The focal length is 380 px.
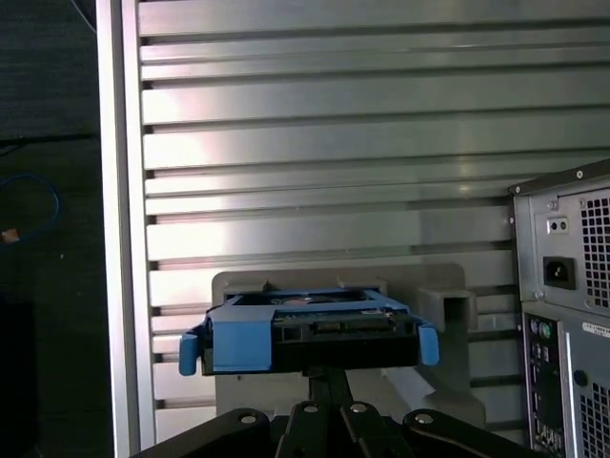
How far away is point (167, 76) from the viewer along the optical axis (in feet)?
1.08

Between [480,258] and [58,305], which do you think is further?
[58,305]

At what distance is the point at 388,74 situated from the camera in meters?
0.34

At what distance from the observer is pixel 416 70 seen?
0.34m

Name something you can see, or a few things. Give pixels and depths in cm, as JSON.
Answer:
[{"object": "disk", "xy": [310, 329], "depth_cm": 17.3}]

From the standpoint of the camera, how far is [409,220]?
33.2 cm

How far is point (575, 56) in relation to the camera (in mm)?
341

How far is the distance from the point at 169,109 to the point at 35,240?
3.463 ft

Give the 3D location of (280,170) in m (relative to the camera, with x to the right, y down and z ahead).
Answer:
(-0.022, -0.056, 0.331)

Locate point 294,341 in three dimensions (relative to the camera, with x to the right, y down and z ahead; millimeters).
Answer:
(-5, 49, 172)

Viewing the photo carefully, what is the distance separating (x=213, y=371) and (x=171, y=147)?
226mm

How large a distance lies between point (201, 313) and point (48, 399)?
110.2 centimetres

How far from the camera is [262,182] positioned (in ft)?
1.08

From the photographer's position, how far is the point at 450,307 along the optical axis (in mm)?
302

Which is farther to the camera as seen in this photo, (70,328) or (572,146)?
(70,328)

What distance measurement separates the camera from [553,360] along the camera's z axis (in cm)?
28.2

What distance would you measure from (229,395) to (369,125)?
10.28 inches
